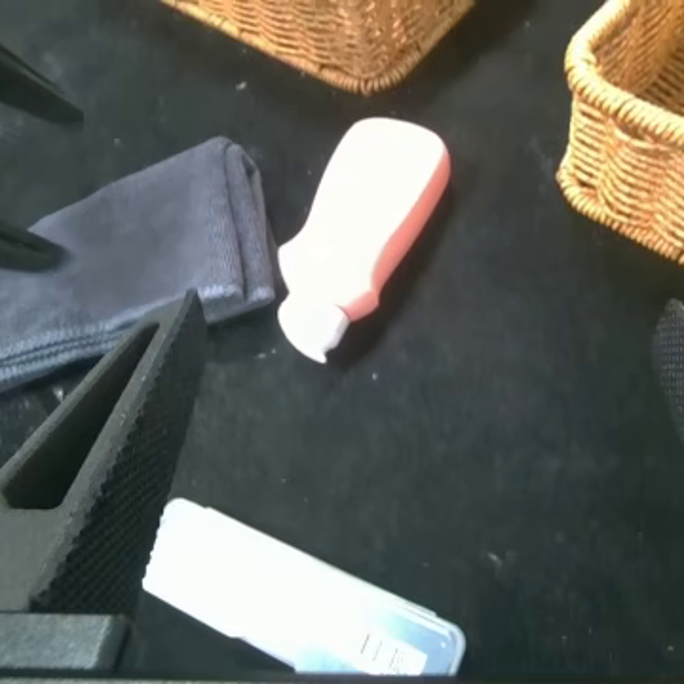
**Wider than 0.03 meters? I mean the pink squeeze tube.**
yes

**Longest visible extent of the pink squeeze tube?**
around 0.114 meters

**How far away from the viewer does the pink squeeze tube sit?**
around 0.277 meters

